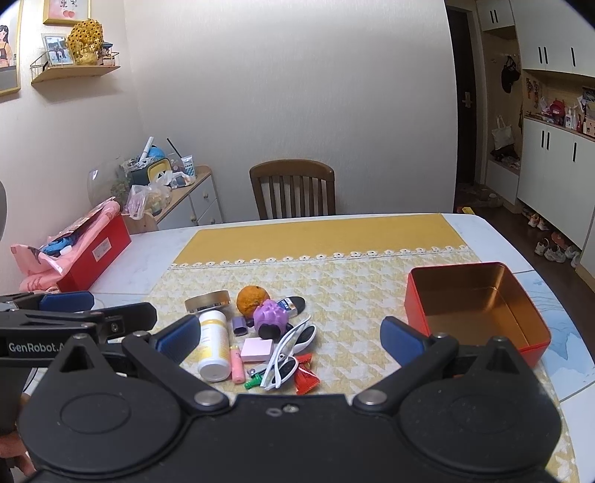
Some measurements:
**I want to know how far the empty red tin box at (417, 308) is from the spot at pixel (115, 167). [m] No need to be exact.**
1.16

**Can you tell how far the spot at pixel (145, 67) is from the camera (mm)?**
1044

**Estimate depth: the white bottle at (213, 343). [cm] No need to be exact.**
35

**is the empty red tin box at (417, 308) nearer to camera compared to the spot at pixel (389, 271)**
yes

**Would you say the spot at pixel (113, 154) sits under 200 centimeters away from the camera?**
yes

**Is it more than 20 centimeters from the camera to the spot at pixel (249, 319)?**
yes

